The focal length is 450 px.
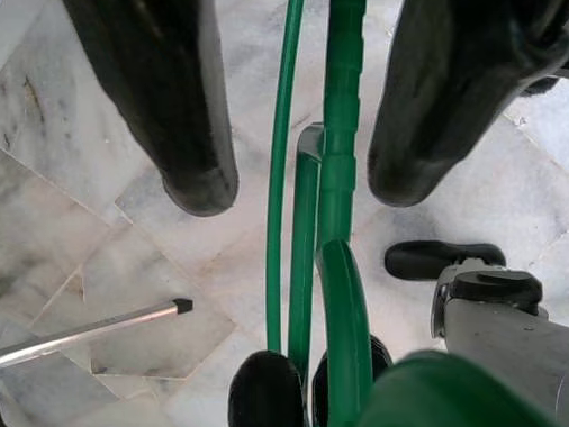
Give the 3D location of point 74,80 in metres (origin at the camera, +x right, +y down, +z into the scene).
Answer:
(-0.366, -0.232, 0.777)

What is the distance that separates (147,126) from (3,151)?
90.8 centimetres

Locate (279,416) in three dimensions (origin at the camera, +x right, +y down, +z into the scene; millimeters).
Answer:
(-1, 45, 97)

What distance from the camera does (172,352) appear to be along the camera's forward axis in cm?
85.2

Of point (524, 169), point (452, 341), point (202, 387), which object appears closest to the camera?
point (452, 341)

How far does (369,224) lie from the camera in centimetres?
74.9

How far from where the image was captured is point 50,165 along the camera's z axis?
0.814 meters

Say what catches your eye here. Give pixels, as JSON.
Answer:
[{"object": "green hanger", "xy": [342, 157]}]

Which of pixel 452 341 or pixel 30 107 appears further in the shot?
pixel 30 107

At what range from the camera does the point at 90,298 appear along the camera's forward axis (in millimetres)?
857

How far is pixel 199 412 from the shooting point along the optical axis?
2.862ft

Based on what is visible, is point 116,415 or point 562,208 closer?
point 562,208

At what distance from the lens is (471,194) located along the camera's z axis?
0.720 metres

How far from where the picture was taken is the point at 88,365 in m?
0.886

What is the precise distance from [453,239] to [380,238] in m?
0.117

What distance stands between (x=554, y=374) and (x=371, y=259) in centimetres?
52.2

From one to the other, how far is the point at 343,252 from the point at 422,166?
0.085ft

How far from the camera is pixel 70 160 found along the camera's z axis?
805 millimetres
